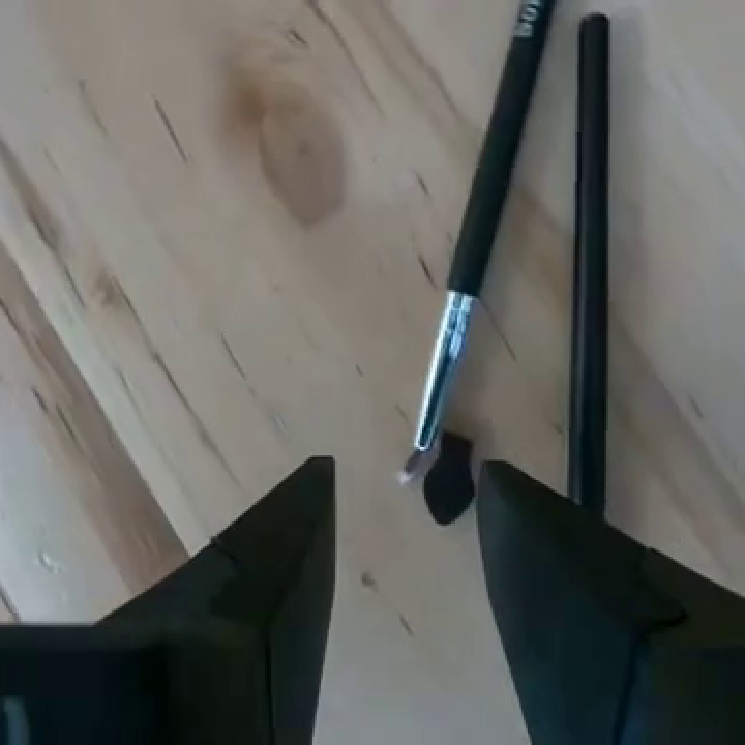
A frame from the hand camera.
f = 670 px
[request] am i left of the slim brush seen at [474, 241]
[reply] yes
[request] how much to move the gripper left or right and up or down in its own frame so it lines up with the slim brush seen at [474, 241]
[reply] right by 11mm, then up by 37mm
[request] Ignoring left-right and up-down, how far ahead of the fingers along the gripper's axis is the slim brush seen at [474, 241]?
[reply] 28mm
